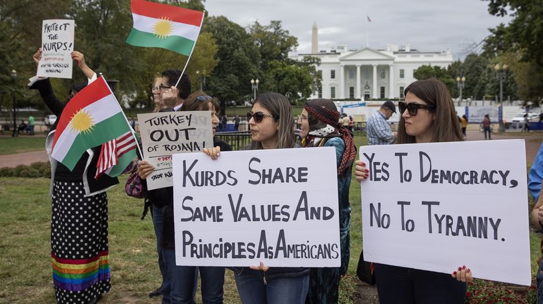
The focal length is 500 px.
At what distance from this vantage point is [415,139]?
3.11m

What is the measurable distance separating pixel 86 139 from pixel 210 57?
156ft

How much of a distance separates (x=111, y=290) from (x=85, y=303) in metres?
0.70

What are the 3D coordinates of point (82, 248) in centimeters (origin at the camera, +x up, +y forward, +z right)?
(-87, 452, -170)

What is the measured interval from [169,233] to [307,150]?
4.18 ft

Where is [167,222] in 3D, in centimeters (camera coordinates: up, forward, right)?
(-51, 359, -75)

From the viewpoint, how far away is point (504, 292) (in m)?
4.38

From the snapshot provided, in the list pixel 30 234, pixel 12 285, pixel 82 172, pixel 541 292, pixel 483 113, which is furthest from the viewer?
pixel 483 113

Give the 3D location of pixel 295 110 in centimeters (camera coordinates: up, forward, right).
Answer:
(590, 7050, 340)

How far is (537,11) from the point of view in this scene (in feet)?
65.4

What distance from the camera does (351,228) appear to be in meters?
8.01

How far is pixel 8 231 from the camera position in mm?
7875

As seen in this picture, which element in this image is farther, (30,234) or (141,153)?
(30,234)

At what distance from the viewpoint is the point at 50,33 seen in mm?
4973

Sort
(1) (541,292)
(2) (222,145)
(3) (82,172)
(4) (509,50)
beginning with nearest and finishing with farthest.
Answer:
(1) (541,292) < (2) (222,145) < (3) (82,172) < (4) (509,50)

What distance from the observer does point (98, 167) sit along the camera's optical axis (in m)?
4.15

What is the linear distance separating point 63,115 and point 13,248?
3.92m

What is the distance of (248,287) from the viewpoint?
300cm

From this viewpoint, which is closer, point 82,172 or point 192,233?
point 192,233

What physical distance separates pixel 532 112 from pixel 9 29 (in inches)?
2200

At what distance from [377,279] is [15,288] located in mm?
4257

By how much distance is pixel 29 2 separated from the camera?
34.5m

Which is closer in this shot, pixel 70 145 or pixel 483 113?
pixel 70 145
